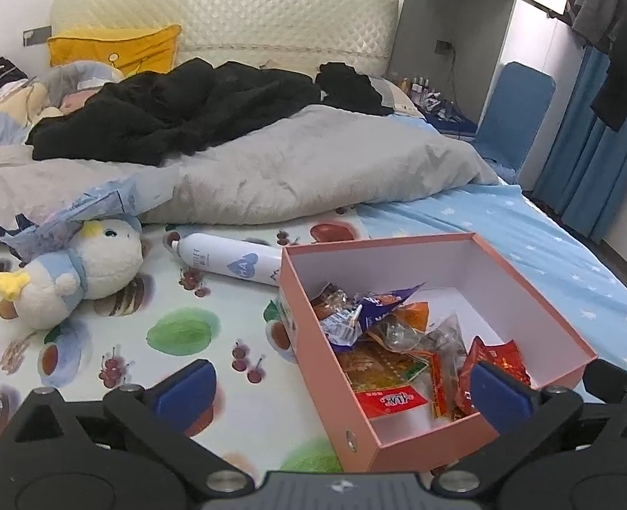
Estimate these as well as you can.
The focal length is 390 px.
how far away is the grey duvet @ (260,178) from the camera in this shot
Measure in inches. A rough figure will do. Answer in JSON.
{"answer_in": 31}
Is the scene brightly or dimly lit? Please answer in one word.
Brightly
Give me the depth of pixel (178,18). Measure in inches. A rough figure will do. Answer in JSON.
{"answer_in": 62}
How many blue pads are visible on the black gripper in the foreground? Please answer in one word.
Two
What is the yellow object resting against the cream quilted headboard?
The yellow object is a pillow.
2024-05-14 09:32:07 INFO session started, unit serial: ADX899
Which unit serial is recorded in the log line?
The recorded unit serial is ADX899.
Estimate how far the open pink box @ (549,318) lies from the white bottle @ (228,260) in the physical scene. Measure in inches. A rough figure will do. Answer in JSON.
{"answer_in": 19}
